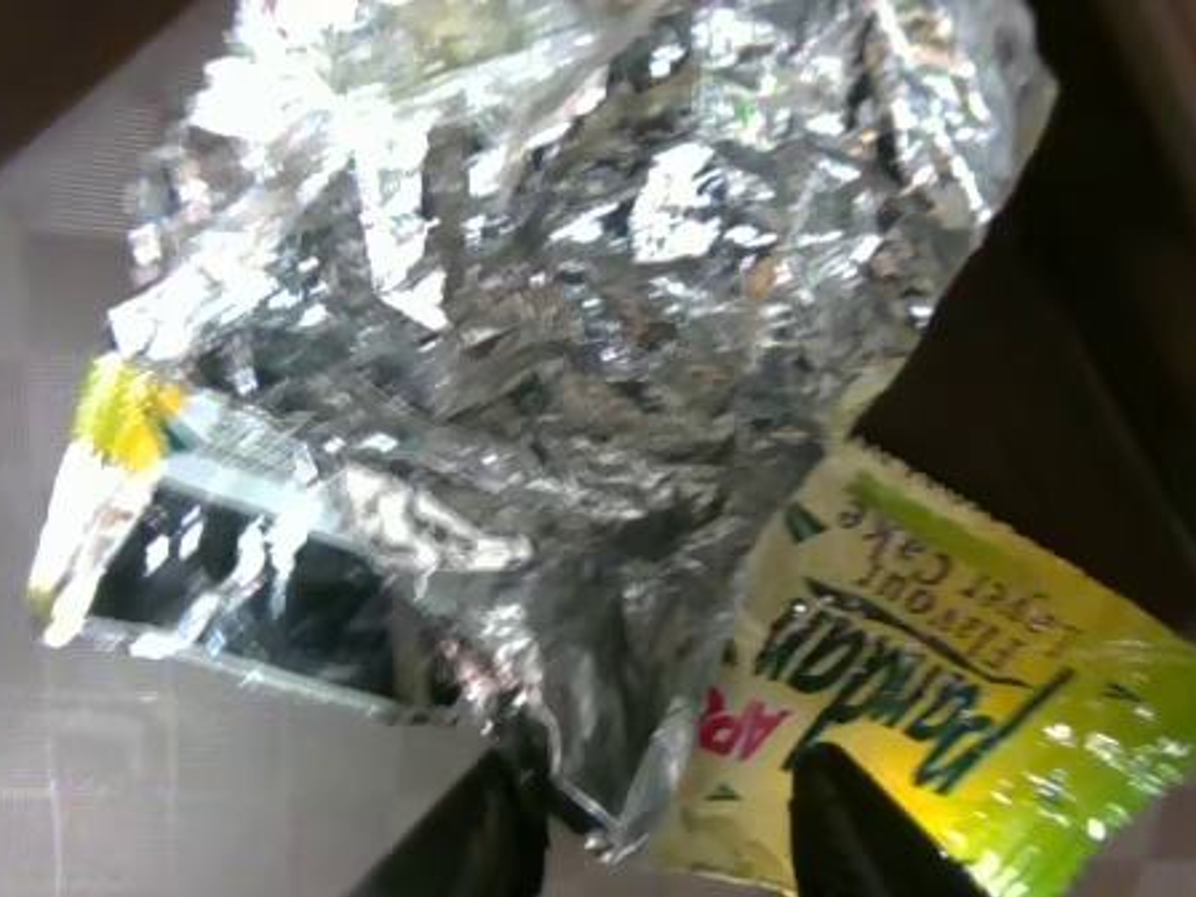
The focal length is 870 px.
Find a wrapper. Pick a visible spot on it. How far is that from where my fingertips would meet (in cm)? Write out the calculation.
Where the fingertips would meet: pixel (646, 789), depth: about 9.5 cm
Wrapper: pixel (556, 241), depth: about 7.2 cm
Ahead = object depth - fingertip depth = 7.2 - 9.5 = -2.3 cm
Right of the fingertips: about -0.7 cm
Down from the fingertips: about -5.4 cm
Straight-line distance = sqrt(ahead^2 + right^2 + down^2) = sqrt((-2.3)^2 + (-0.7)^2 + (-5.4)^2) = 5.9 cm
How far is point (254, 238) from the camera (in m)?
0.070
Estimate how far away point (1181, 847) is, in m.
0.138
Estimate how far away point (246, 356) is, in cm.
7.2
